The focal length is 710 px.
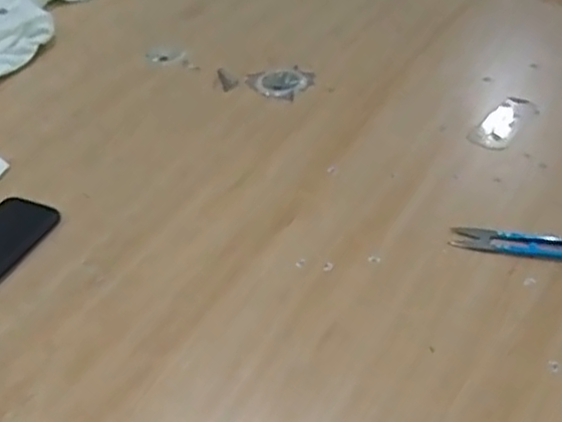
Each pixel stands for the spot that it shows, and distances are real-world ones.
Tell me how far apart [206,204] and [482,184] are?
0.977 feet

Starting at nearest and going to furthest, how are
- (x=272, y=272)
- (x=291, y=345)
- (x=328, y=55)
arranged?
(x=291, y=345) → (x=272, y=272) → (x=328, y=55)

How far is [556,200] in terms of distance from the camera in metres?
0.72

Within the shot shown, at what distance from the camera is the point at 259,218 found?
2.423ft

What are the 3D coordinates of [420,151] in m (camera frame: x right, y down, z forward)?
(0.155, -0.066, 0.792)

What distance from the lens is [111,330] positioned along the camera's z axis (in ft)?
2.05

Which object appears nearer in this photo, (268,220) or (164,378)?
(164,378)

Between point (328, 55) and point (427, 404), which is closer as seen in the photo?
point (427, 404)

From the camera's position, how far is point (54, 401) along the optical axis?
1.867 ft

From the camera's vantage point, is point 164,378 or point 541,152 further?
point 541,152

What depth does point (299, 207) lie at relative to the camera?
74.1 cm

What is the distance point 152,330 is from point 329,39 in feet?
1.74

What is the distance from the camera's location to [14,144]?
863 millimetres

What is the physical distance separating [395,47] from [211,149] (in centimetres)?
30.2

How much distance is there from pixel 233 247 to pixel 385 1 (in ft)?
1.75

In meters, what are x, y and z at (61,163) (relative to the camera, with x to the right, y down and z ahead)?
(-0.259, -0.056, 0.829)

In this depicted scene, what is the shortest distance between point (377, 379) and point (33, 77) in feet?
2.27

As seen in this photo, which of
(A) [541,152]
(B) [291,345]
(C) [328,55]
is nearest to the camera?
(B) [291,345]

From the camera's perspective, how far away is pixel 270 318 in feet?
2.10

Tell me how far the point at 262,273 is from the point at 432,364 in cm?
18.5

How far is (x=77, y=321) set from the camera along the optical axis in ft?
2.09

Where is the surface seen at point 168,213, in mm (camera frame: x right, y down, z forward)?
(-121, 3, 758)

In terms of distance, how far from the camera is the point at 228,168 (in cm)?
81.1
